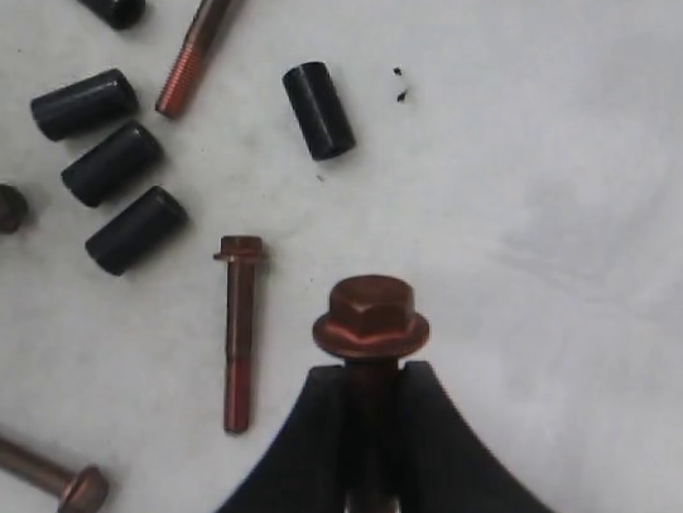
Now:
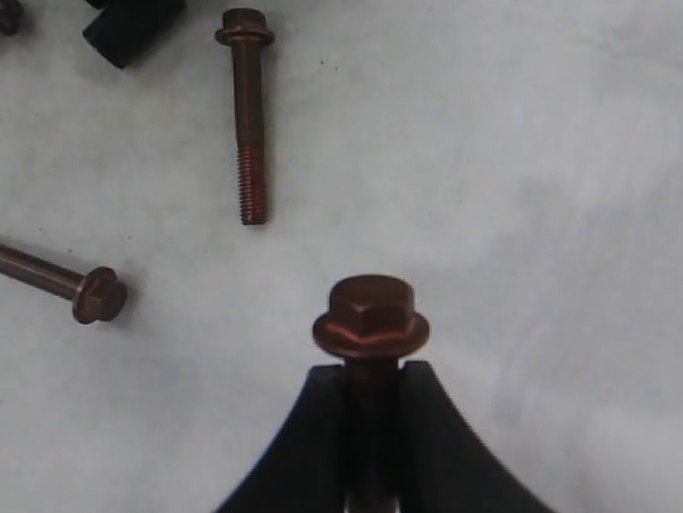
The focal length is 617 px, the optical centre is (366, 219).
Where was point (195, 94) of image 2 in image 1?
[188, 300]
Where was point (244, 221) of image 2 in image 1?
[226, 428]
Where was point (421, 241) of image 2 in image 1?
hidden
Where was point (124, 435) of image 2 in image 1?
out of view
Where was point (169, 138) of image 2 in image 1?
[160, 340]
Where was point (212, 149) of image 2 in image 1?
[201, 355]
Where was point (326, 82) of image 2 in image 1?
[314, 301]
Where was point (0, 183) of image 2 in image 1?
out of view
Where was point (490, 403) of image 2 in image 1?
out of view
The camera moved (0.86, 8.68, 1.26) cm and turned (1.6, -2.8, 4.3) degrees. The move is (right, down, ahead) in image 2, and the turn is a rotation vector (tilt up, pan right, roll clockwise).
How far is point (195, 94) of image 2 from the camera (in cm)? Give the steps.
Match in image 1: (188, 300)
Lens distortion: small
With the camera's turn undone = (188, 300) rotated by (-1.6, 2.8, -4.3) degrees = (227, 328)
Disparity in y = 328 - 94 = 234 px
Pixels from centre = 328 - 219 = 109 px
Depth = (focal length * move down - pixels from centre * move ahead) / disparity = (617 * 8.68 - 109 * 1.26) / 234 = (5355.56 - 137.34) / 234 = 5218.22 / 234 = 22.3 cm
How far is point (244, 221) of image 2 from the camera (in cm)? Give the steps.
Match in image 1: (226, 428)
Lens distortion: small
With the camera's turn undone = (226, 428) rotated by (-1.6, 2.8, -4.3) degrees = (273, 454)
Disparity in y = 454 - 221 = 233 px
Pixels from centre = 454 - 219 = 235 px
Depth = (focal length * move down - pixels from centre * move ahead) / disparity = (617 * 8.68 - 235 * 1.26) / 233 = (5355.56 - 296.1) / 233 = 5059.46 / 233 = 21.7 cm
